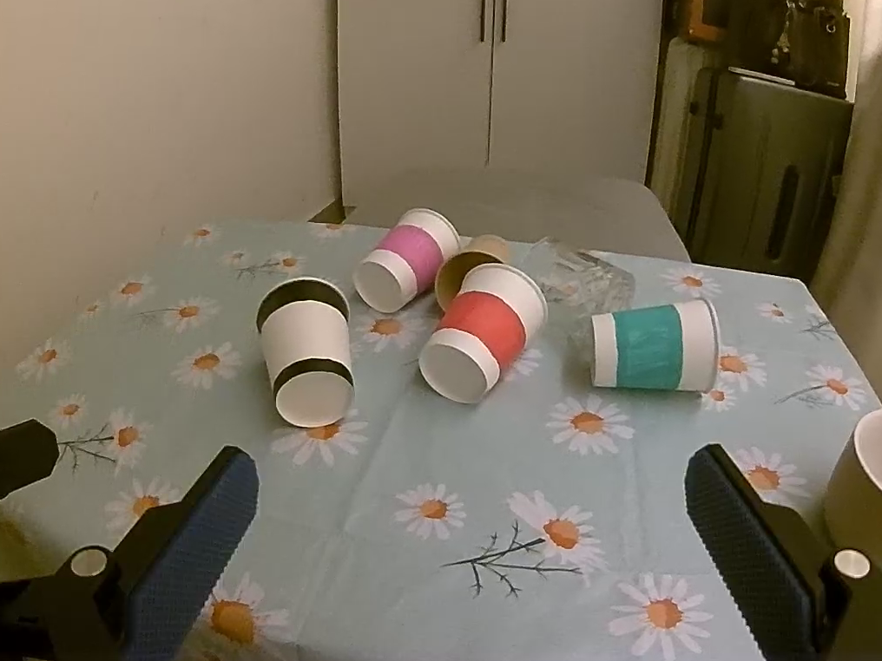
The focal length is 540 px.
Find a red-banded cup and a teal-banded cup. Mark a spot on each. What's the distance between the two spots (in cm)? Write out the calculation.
Red-banded cup: pixel (496, 315), depth ≈ 37.7 cm
Teal-banded cup: pixel (659, 346), depth ≈ 35.8 cm
Offset across the image ≈ 11.7 cm
Depth offset = 37.7 - 35.8 = 1.9 cm
Straight-line distance = √(offset across the image² + depth offset²) = √(11.7² + 1.9²) = 11.9 cm
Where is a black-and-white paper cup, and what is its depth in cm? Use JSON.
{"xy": [302, 315], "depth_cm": 35.8}
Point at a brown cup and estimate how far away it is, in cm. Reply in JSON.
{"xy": [485, 249], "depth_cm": 45.6}
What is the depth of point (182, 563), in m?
0.073
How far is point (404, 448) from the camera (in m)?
0.337
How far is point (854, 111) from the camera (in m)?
0.874
